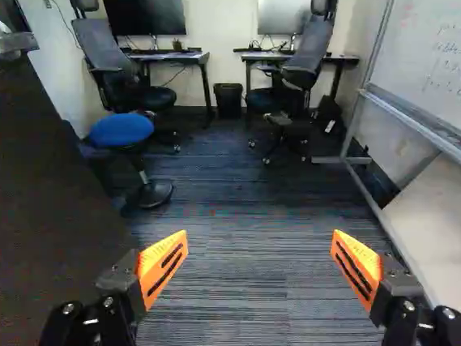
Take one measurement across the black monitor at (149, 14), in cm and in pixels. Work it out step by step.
Real size ≈ 78.7 cm
Endpoints: (108, 16), (183, 13)
Size in the image = sqrt((183 - 108)^2 + (16 - 13)^2) = 75 px
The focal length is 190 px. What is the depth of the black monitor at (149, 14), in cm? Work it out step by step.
Distance from the camera = focal length * real size / size in the image = 190 * 78.7 / 75 = 199.4 cm
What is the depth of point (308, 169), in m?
1.736
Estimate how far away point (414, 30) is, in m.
0.892
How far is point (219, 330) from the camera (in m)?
0.826
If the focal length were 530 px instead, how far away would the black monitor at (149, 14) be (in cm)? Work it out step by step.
Distance from the camera = focal length * real size / size in the image = 530 * 78.7 / 75 = 556.1 cm
